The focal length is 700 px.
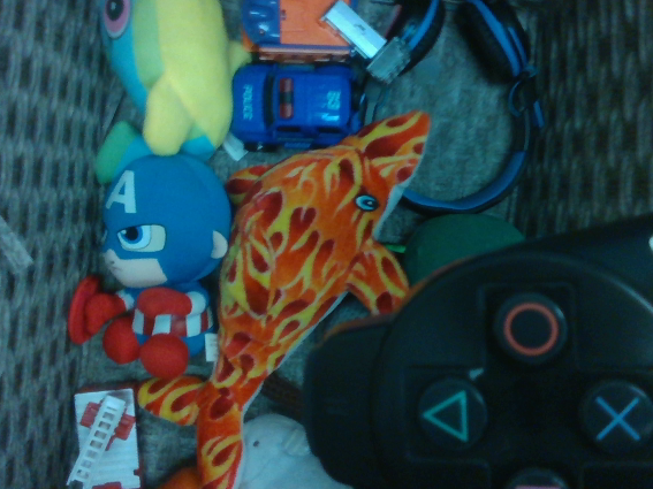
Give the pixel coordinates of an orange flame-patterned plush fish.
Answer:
[302,268]

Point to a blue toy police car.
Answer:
(295, 105)

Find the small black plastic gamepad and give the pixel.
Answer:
[519, 382]

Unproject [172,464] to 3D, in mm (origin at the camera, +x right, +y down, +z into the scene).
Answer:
(-91, 129, 416)

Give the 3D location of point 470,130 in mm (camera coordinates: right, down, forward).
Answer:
(83, -66, 402)

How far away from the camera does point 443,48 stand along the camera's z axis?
1.305 ft

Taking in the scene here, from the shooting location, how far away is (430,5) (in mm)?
370

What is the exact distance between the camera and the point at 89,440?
0.39 m

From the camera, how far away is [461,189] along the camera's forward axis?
1.330 ft

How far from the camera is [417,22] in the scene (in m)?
0.37

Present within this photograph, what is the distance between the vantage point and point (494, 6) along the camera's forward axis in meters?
0.38

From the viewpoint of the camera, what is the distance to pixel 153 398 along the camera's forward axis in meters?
0.38

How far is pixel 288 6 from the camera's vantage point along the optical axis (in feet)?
1.17

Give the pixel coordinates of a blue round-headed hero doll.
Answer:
[157, 257]
